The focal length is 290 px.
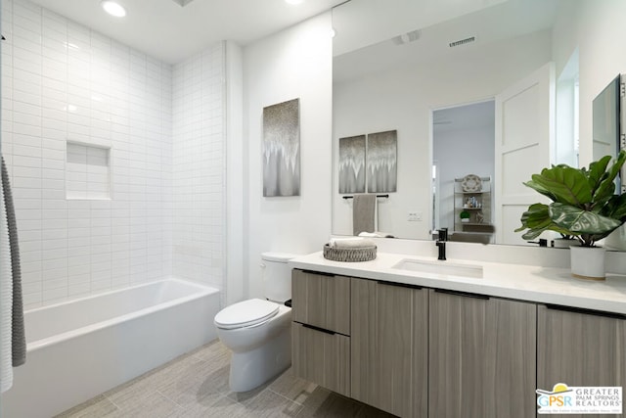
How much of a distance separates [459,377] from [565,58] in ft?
5.38

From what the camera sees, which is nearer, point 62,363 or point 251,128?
point 62,363

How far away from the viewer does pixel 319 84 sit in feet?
7.18

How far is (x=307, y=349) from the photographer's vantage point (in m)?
1.58

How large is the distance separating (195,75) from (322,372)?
2788 mm

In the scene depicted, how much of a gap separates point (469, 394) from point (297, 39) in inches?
99.0

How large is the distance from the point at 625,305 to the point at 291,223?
186 cm

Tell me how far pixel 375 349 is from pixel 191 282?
6.73 ft

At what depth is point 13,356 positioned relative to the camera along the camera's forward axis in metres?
0.91

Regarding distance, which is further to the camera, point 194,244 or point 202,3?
point 194,244

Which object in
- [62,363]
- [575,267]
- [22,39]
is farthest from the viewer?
[22,39]

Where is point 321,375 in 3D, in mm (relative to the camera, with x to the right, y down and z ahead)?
(45, 895, 1537)

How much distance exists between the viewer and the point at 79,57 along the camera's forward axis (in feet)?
7.65

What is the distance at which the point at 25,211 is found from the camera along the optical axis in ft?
6.76

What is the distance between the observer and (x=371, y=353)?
1382 mm

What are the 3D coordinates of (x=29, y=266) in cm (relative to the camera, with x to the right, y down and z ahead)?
(-207, 42, 208)

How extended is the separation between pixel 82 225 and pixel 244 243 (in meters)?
1.31

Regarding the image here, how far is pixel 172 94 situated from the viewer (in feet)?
9.81

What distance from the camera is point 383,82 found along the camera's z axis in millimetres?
1978

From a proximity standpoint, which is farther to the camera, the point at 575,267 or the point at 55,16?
the point at 55,16

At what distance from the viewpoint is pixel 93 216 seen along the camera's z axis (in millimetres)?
2426

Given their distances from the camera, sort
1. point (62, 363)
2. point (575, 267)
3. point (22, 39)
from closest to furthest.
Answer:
point (575, 267) < point (62, 363) < point (22, 39)

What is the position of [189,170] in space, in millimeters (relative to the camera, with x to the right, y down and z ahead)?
(-1226, -378, 2828)
